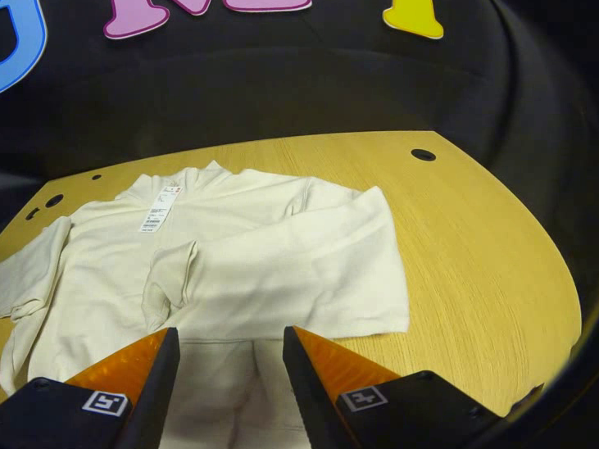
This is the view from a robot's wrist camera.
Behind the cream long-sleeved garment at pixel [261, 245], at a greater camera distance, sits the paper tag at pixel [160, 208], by 7 cm.
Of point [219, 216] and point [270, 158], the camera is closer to point [219, 216].
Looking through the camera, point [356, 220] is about 32 cm away.
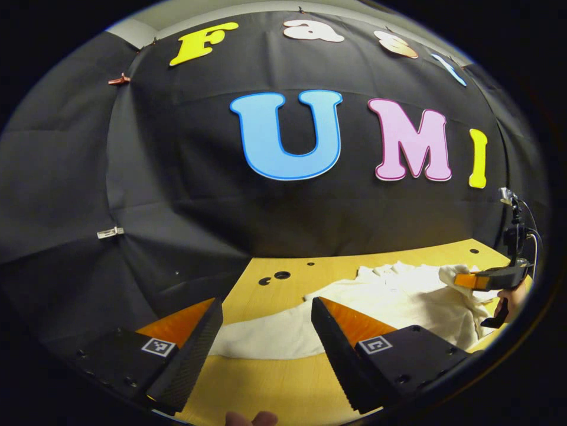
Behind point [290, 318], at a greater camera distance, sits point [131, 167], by 10 cm.
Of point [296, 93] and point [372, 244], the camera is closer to point [296, 93].
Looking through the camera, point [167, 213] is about 57 cm away.
